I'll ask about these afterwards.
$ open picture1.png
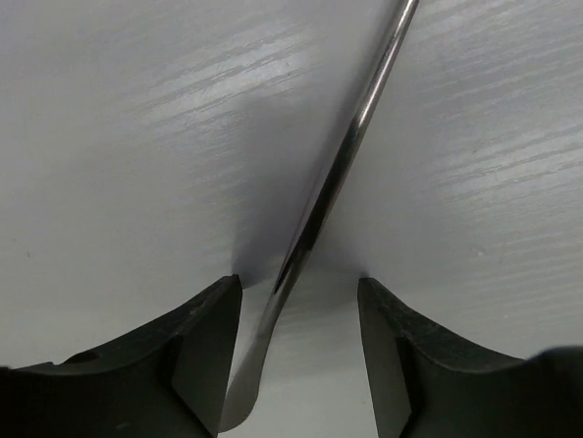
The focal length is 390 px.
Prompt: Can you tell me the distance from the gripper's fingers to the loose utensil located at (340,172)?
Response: 0.047 m.

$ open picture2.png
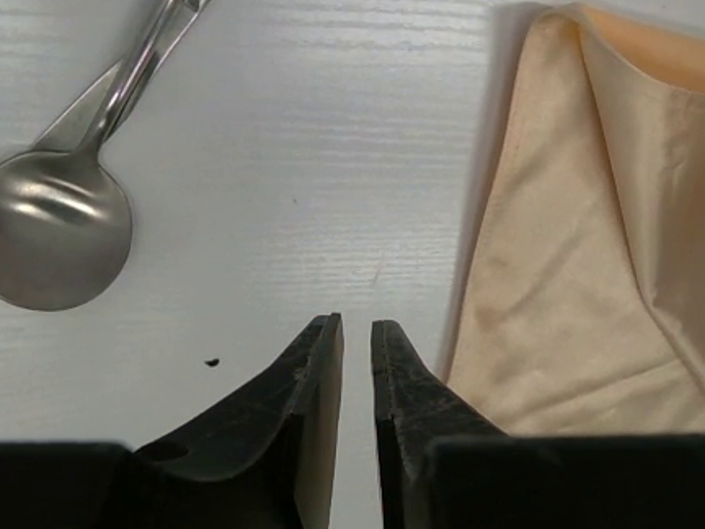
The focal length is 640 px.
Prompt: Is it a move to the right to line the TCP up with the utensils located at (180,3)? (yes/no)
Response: No.

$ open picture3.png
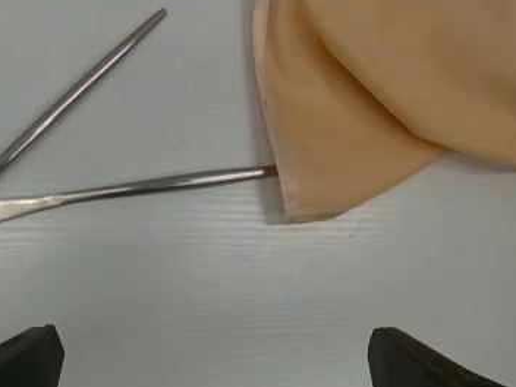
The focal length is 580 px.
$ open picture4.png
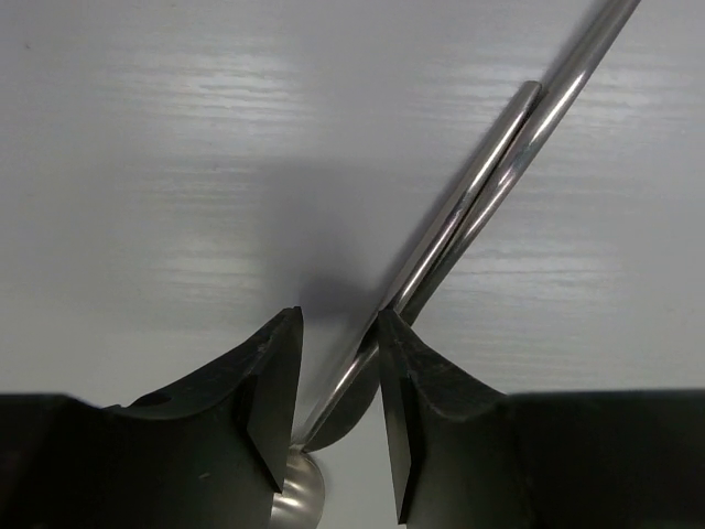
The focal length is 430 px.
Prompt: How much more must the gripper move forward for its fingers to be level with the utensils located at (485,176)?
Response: 0.028 m.

